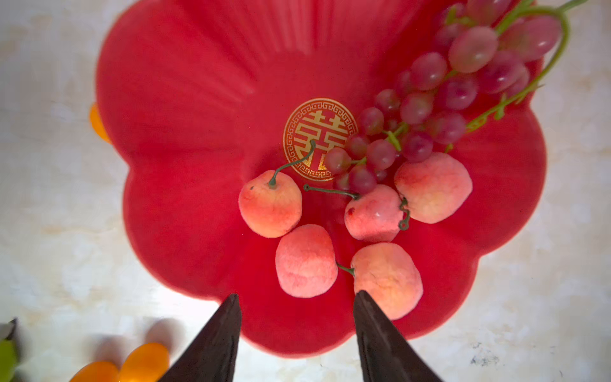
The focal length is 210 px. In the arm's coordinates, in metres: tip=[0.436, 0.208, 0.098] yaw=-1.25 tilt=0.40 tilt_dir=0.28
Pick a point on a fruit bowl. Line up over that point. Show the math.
Fruit bowl: pixel (185, 98)
Going straight down, the gripper lands at: (294, 266)
Offset right in the image ≈ -0.069 m
Offset up in the image ≈ 0.098 m
Image right, in the arm's axes = (cos(yaw), sin(yaw)) = (cos(-1.25), sin(-1.25)) = (0.315, -0.949)
Image up, in the arm's axes = (-sin(yaw), cos(yaw)) = (0.949, 0.315)
Move = offset right * image right + offset up * image up = -0.069 * (0.315, -0.949) + 0.098 * (0.949, 0.315) = (0.071, 0.096) m
New position = tip + move = (0.436, 0.208) + (0.071, 0.096) = (0.507, 0.304) m
Distance to move = sqrt(0.071^2 + 0.096^2) = 0.119 m
Already lined up (within 0.02 m)? 0.119 >= 0.02, so no
